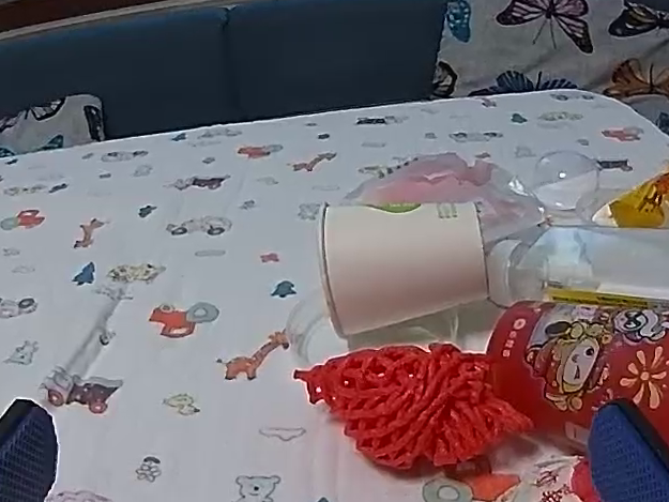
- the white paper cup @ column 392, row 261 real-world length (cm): 8.2
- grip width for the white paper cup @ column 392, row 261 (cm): 5.8
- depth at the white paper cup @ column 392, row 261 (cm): 33.0
